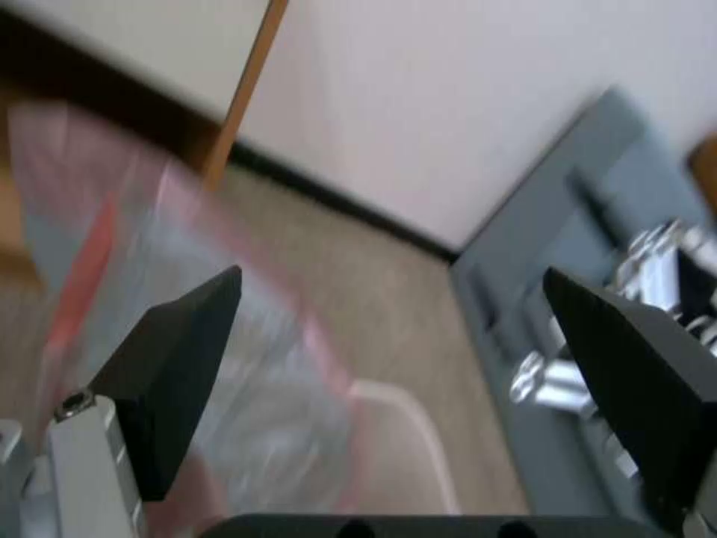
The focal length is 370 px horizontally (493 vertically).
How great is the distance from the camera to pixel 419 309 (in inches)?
39.55

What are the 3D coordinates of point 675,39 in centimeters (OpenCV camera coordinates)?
(77.9, -42.3, 89.3)

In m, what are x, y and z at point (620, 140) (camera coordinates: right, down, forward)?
(0.634, -0.234, 0.879)

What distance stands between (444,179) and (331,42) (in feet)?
1.439

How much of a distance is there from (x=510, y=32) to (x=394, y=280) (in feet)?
1.667

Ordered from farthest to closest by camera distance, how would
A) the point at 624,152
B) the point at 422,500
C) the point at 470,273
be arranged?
the point at 470,273 → the point at 624,152 → the point at 422,500

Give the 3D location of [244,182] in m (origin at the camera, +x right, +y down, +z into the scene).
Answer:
(-0.247, -0.141, 0.793)

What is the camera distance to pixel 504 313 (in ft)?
3.417

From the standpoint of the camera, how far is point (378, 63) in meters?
0.735

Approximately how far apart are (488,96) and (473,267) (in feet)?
1.439

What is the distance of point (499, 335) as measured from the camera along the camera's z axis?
40.99 inches

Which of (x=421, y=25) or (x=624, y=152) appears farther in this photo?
(x=624, y=152)

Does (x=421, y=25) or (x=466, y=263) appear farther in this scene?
(x=466, y=263)

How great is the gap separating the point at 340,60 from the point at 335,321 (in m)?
0.393

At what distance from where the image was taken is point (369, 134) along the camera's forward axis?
0.835 meters

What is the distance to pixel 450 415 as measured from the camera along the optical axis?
877 millimetres

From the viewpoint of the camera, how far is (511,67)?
2.691 ft

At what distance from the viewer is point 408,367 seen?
86.2 centimetres

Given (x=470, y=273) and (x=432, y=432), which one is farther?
(x=470, y=273)

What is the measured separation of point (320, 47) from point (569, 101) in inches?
25.85

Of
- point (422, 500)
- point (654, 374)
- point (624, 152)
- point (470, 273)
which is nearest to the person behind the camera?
point (654, 374)

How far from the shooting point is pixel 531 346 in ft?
3.119

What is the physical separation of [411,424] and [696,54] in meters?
1.028
